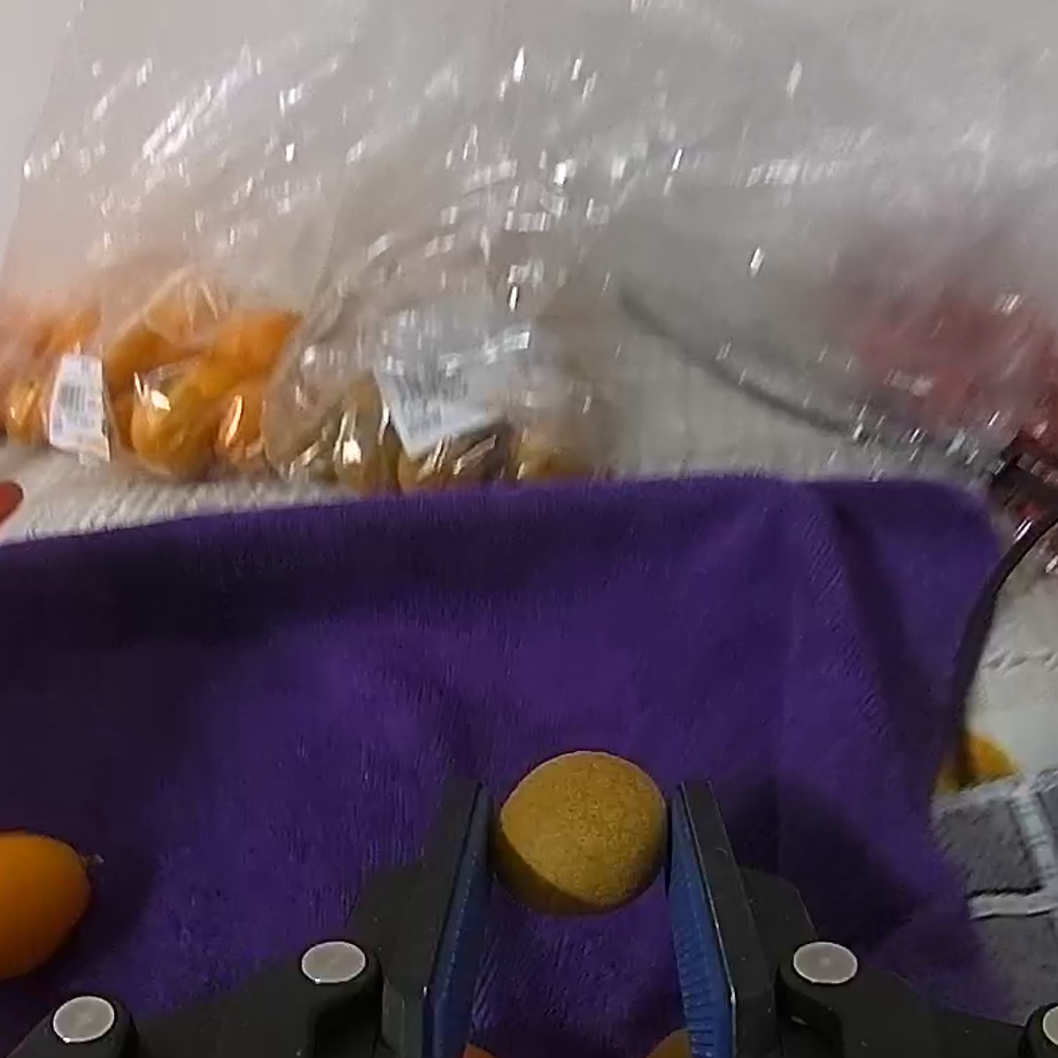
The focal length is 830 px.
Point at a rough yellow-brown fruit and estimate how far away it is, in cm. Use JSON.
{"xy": [581, 833], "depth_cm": 10.8}
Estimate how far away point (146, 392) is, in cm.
25.6
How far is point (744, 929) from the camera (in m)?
0.08
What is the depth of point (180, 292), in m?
0.27
